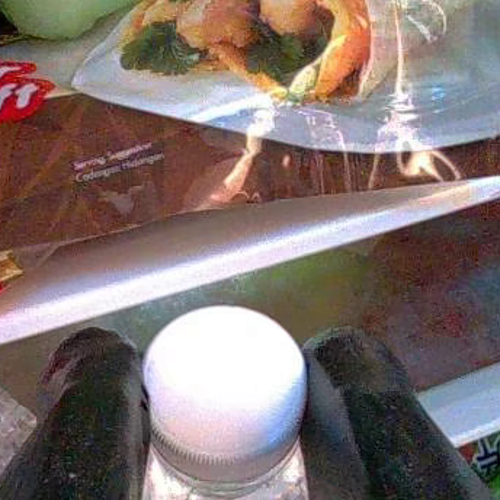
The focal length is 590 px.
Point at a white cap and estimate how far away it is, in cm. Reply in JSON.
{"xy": [223, 367], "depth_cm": 9.3}
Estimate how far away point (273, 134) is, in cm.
15.3
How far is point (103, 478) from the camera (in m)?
0.064
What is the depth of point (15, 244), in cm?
15.2
